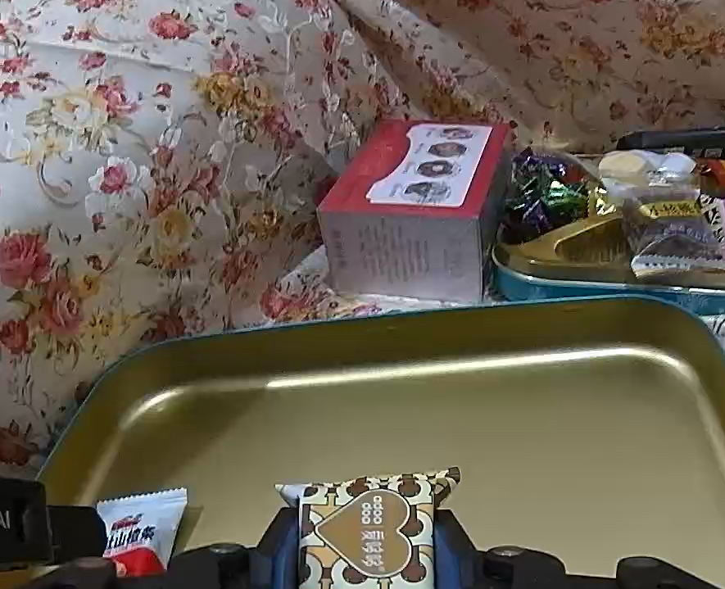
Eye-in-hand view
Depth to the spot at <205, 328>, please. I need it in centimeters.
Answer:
36.0
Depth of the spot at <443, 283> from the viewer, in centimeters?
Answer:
36.7
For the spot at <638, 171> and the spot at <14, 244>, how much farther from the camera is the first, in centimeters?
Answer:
13.2
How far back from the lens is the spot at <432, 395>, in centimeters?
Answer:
29.7
